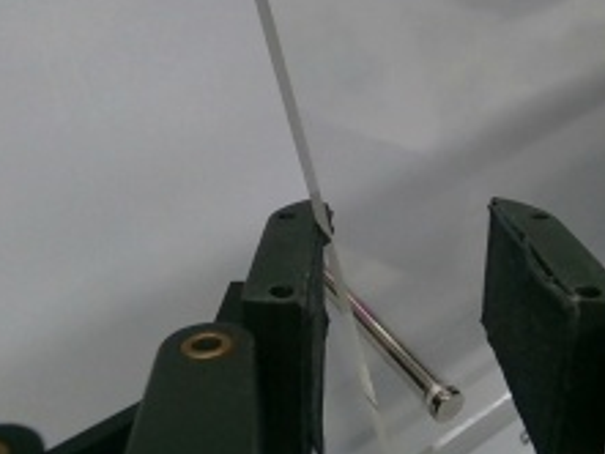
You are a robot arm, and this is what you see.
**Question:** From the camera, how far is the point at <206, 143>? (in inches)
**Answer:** approx. 7.6 in

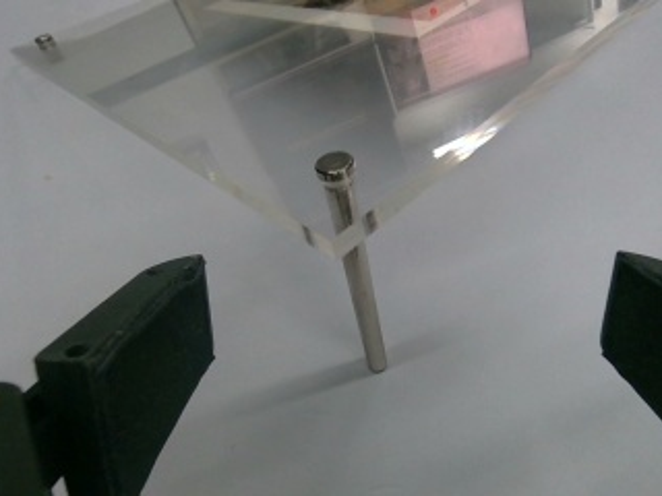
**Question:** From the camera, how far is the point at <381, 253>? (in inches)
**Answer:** approx. 6.2 in

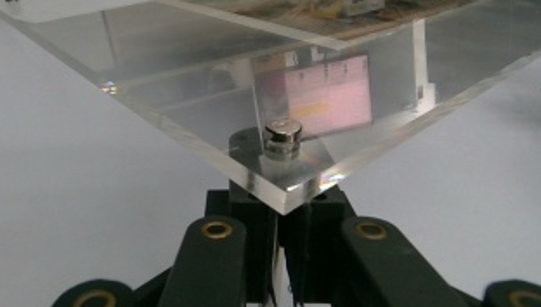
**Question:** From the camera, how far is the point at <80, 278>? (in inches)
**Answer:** approx. 5.0 in

